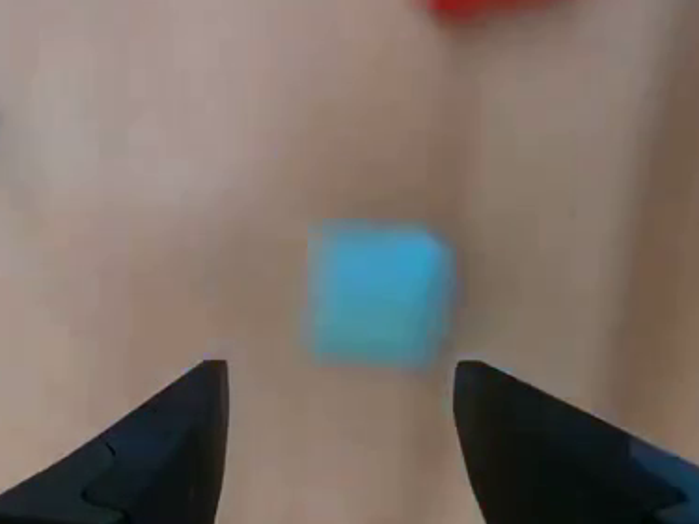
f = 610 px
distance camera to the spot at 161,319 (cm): 16
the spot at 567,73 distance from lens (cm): 15
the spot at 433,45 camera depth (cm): 15
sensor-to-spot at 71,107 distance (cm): 15
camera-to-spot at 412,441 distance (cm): 17
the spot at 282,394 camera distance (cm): 16
